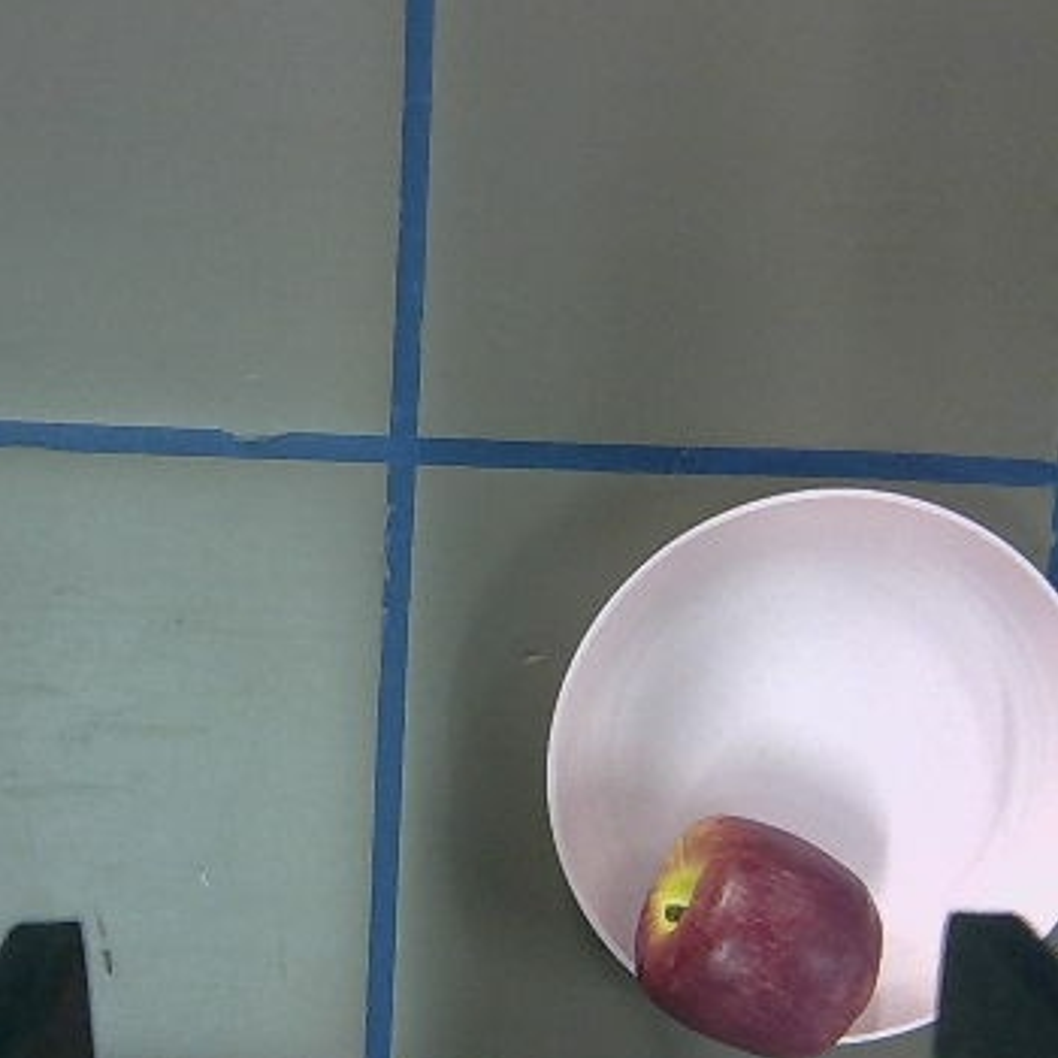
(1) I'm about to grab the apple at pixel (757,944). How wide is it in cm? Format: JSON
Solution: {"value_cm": 7.5}
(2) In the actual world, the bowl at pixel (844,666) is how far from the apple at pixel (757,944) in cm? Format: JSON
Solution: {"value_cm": 11.5}
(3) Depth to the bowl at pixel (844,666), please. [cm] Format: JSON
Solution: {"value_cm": 50.9}
